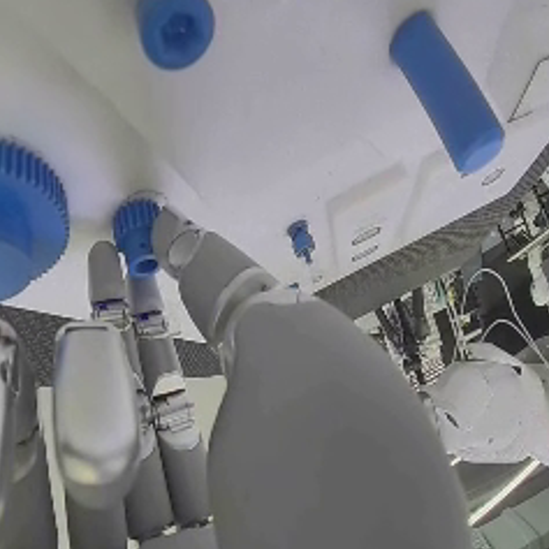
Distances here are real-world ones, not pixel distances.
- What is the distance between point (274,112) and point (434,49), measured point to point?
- About 53 mm
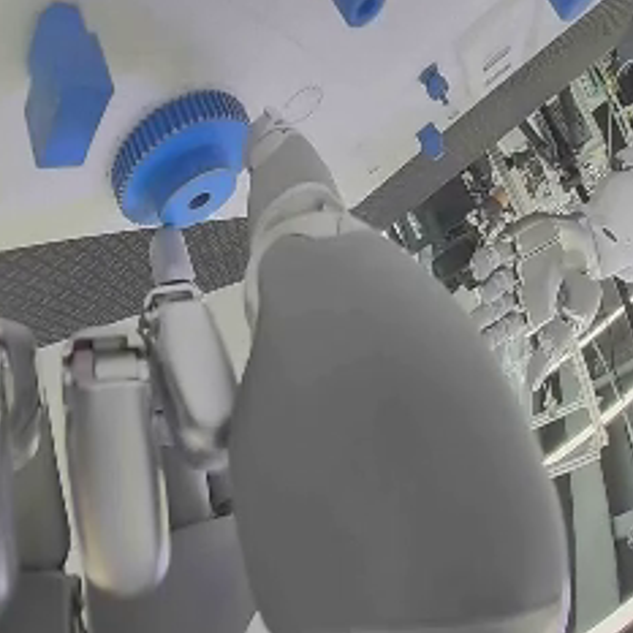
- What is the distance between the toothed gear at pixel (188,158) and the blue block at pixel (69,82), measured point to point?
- About 63 mm
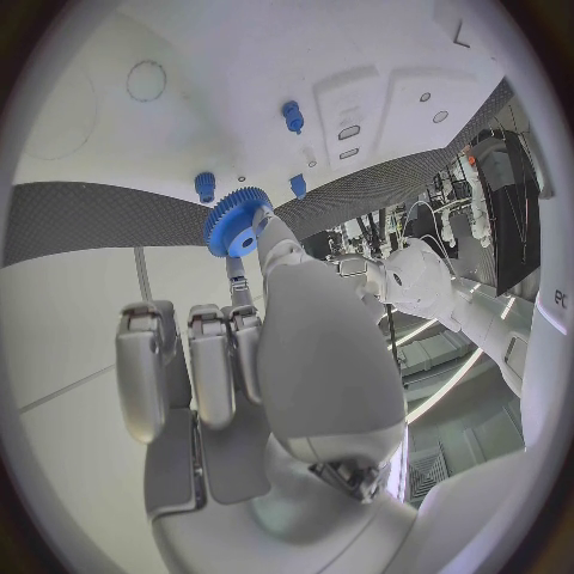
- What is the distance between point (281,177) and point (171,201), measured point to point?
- About 146 mm
